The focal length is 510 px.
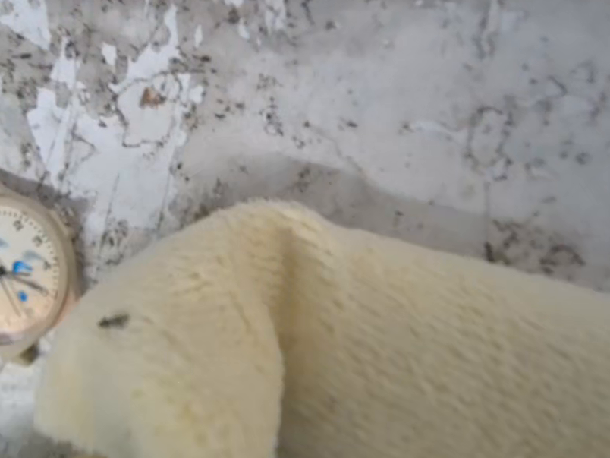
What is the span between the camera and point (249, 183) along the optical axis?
0.11 meters

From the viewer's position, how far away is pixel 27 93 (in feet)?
0.33

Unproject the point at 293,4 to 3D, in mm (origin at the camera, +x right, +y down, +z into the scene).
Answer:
(-3, -46, 109)

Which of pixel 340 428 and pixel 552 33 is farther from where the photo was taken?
pixel 552 33

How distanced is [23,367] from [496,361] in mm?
93

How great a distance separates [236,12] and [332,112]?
29 millimetres

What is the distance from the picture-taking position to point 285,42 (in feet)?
0.36

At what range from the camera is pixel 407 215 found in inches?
4.62

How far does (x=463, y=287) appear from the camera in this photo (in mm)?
97

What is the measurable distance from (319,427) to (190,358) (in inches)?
1.25

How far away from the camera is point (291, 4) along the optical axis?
109 millimetres

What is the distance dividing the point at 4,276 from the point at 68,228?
0.02 metres

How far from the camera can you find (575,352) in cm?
9.9

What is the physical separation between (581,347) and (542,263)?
2.7cm

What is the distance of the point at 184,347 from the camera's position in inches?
3.01

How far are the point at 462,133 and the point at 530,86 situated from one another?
0.66 inches

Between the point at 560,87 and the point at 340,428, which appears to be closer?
the point at 340,428

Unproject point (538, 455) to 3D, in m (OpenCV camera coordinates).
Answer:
(0.037, 0.034, 0.101)

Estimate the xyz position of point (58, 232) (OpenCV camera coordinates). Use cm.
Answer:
(-5.4, 0.1, 10.4)

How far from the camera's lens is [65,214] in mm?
104
